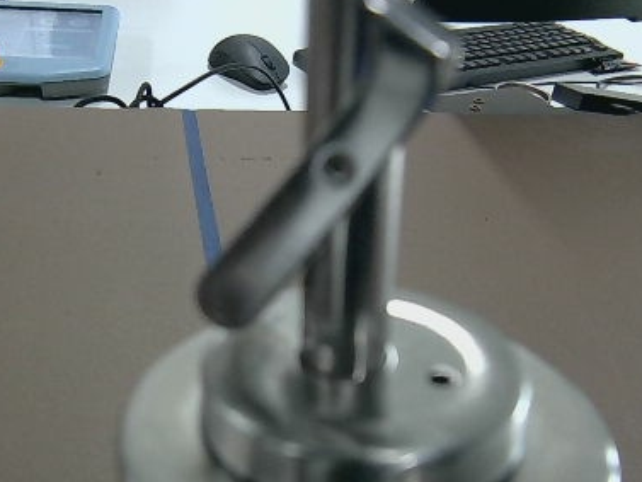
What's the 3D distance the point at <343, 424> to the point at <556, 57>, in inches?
39.1 inches
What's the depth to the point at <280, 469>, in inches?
5.2 inches
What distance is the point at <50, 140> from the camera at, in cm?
51.5 centimeters
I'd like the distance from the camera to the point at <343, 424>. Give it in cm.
13.6 centimeters
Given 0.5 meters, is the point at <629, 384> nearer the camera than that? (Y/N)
Y
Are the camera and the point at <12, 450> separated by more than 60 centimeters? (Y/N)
N
